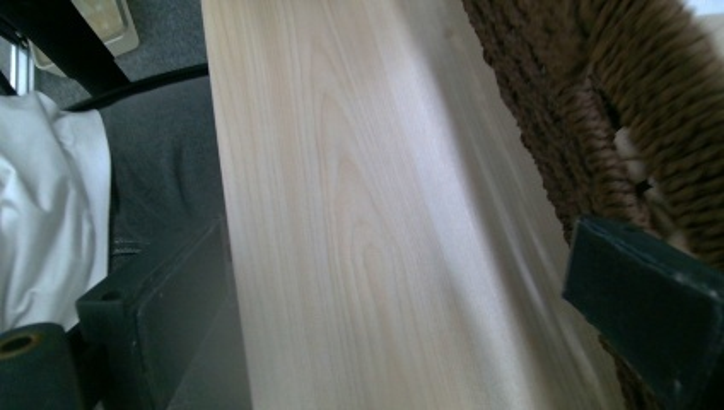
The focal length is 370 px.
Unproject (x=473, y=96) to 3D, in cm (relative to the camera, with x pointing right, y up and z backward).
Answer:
(6.2, 6.0, -20.5)

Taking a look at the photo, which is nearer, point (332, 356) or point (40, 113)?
point (332, 356)

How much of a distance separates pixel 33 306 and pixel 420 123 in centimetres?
26.3

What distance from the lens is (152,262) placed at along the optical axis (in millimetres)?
71

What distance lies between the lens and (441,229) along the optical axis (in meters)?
0.186

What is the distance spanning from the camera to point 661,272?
2.65 inches

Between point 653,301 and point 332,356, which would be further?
point 332,356

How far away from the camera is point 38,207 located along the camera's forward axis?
23.6cm

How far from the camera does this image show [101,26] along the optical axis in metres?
1.092

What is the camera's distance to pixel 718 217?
84 millimetres

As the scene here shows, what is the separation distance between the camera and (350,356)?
17.4cm

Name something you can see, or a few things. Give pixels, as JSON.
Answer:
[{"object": "basket wall", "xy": [600, 103]}]

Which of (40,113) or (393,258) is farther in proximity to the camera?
(40,113)

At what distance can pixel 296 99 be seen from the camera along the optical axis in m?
0.222

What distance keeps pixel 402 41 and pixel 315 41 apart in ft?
0.180

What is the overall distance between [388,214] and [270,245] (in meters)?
0.064

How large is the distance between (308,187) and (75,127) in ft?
0.816

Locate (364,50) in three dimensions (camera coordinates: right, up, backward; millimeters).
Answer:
(2, 94, -226)
